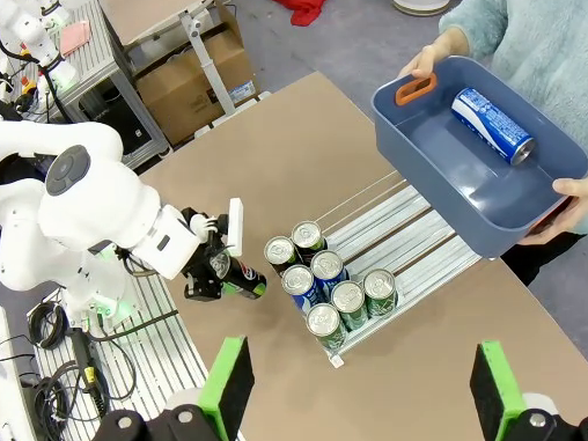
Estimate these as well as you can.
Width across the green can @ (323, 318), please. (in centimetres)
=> Approximately 4.6 centimetres.
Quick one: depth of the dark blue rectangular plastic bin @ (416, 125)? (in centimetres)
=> Approximately 66.2 centimetres.
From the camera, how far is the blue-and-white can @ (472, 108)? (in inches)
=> Approximately 24.0 inches.
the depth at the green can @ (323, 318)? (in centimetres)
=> Approximately 62.9 centimetres.
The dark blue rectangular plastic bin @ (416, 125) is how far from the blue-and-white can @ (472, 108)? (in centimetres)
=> Approximately 10.0 centimetres.
